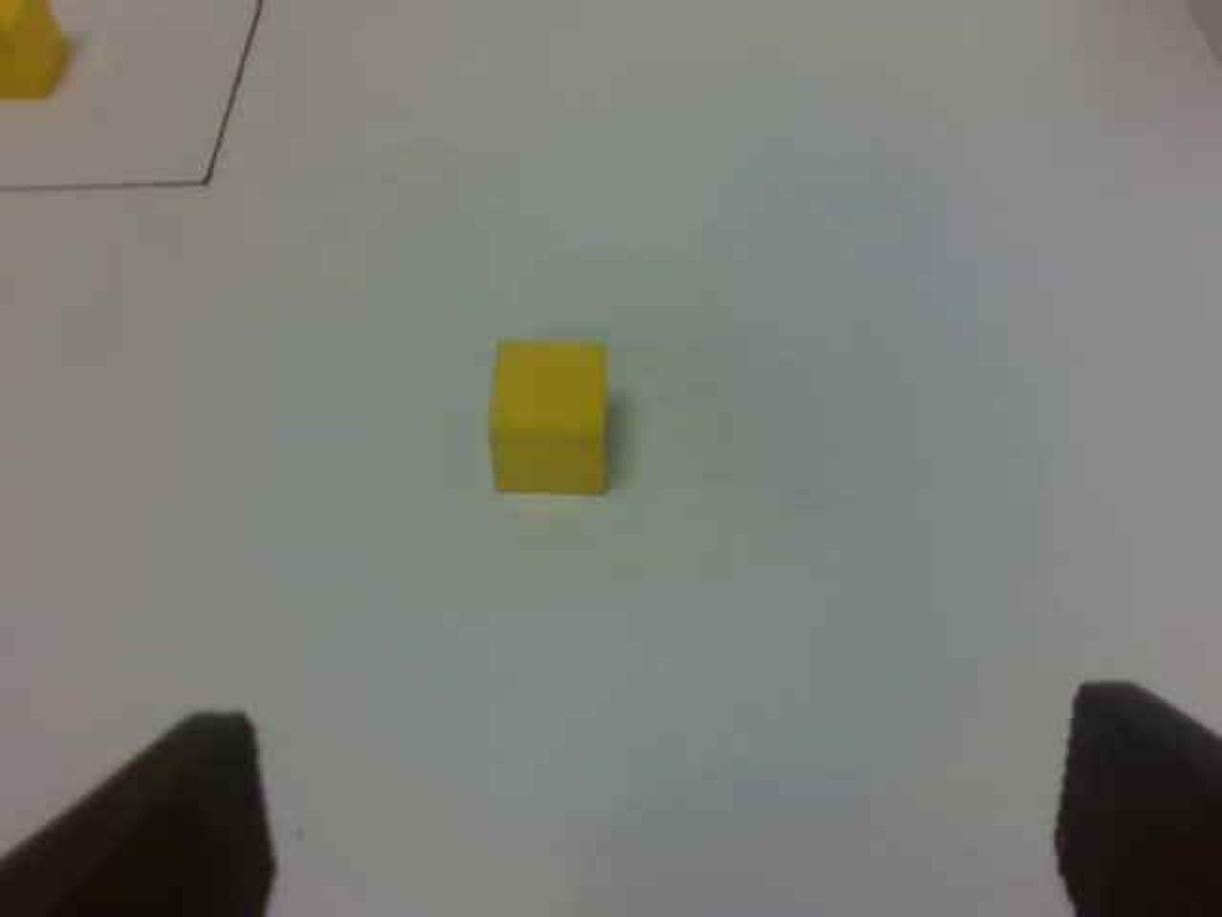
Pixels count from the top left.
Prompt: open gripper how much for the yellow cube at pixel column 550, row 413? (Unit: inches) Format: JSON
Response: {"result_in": 1.5}

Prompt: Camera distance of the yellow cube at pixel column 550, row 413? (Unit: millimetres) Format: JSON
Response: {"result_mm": 389}

